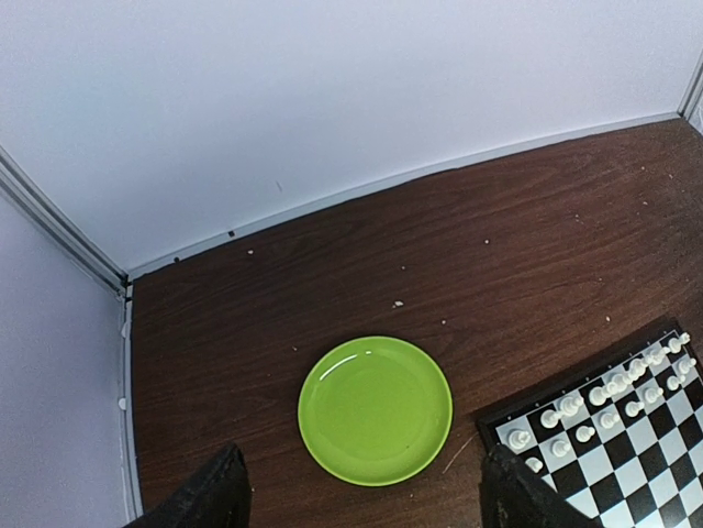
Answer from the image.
1. Estimate the camera's range to the point at (x=589, y=332). (Unit: centimeters)
36.2 centimetres.
2. What's the distance from my viewpoint to the point at (x=421, y=246)? (Unit: centimeters)
45.4 centimetres.
3. What's the depth to the point at (x=417, y=429)? (Unit: centimeters)
33.5 centimetres.
4. Estimate the camera's range to the point at (x=346, y=314). (Unit: centimeters)
42.2 centimetres.
